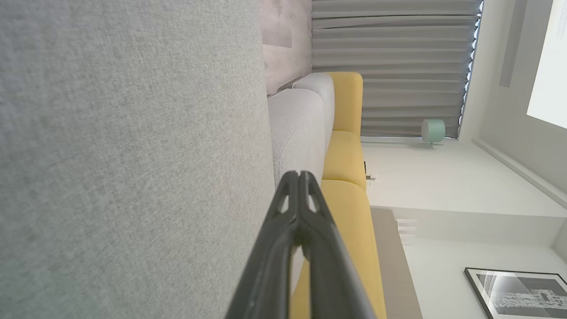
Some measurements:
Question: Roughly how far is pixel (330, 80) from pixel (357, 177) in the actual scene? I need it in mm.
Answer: Approximately 910 millimetres.

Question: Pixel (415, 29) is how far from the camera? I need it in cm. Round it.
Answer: It's roughly 233 centimetres from the lens.

